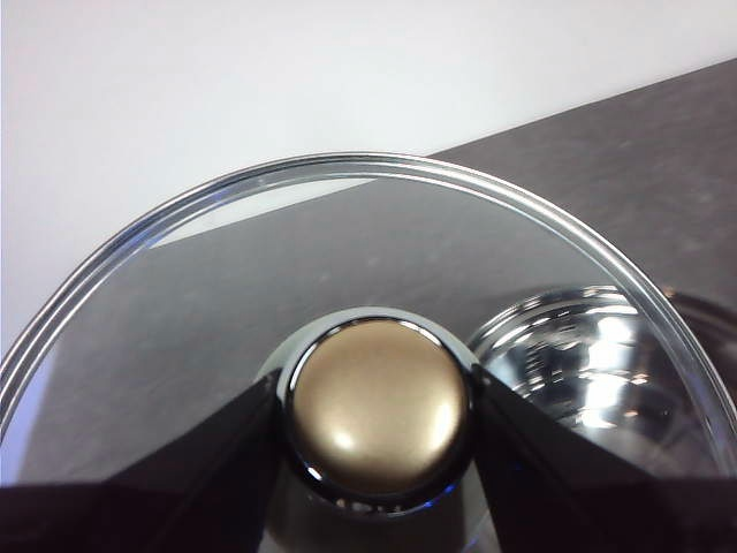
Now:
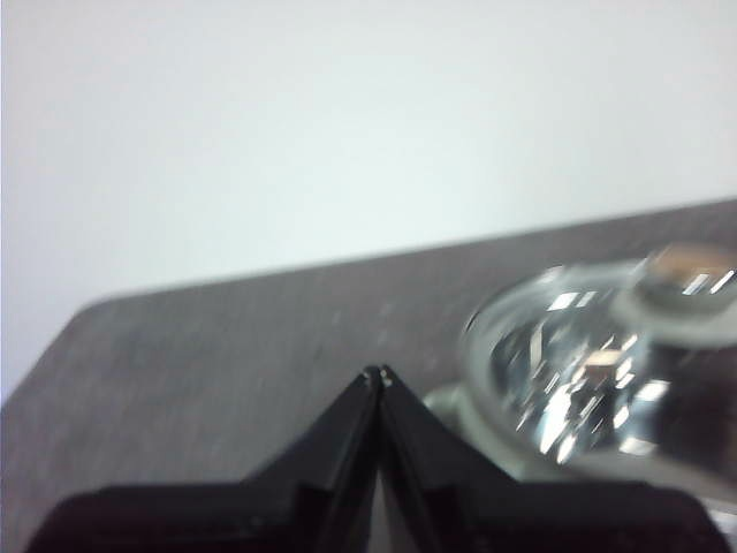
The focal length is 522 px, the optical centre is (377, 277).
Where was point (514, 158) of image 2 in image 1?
[514, 62]
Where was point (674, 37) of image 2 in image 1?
out of view
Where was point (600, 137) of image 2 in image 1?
[611, 24]
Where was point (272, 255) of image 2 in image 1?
[270, 198]
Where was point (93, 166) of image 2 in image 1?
[69, 139]
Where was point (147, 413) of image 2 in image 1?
[184, 398]
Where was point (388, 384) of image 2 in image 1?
on the gripper
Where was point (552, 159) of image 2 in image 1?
[557, 57]
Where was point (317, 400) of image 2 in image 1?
hidden
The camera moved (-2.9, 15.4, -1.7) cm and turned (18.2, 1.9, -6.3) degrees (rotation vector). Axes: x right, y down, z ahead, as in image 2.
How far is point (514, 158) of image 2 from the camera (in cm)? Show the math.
In image 1: (514, 62)
Lens distortion: small
Without the rotation = (514, 62) rotated by (-18.2, -1.9, 6.3) degrees = (499, 253)
Disparity in y = 253 − 158 = 95 px
Pixels from centre = 253 − 277 = -24 px
Depth = (focal length × move down − pixels from centre × move ahead) / disparity = (522 × 15.4 − (-24) × (-1.7)) / 95 = (8038.8 − 40.8) / 95 = 7998 / 95 = 84.2 cm
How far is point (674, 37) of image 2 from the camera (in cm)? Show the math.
In image 1: out of view, so can't triangulate
Depth ≈ 78.2 cm
